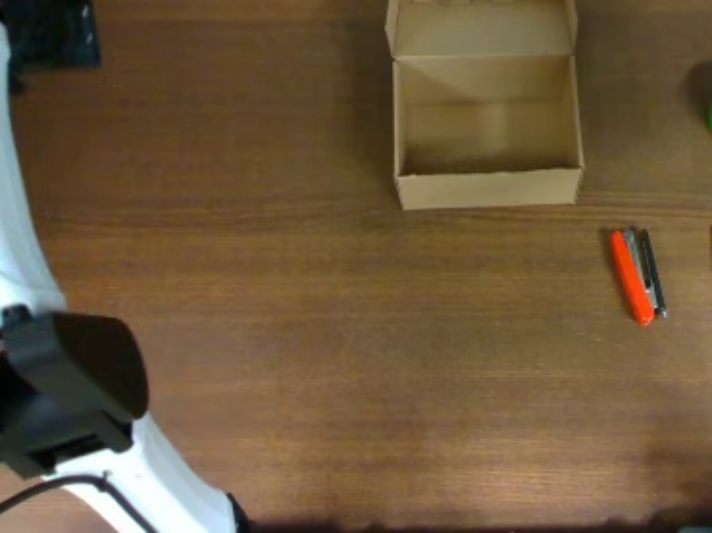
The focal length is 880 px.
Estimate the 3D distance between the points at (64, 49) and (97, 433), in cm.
30.1
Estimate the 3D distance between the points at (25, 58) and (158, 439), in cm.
29.4
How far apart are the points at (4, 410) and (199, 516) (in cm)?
19.9
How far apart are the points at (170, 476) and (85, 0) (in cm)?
36.7
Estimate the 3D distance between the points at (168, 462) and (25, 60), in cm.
30.9
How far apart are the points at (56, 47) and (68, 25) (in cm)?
1.8
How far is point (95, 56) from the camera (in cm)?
68.1
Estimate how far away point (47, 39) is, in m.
0.650
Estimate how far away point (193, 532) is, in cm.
62.3
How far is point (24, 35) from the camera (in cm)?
61.6
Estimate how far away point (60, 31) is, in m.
0.654
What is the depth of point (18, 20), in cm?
57.6
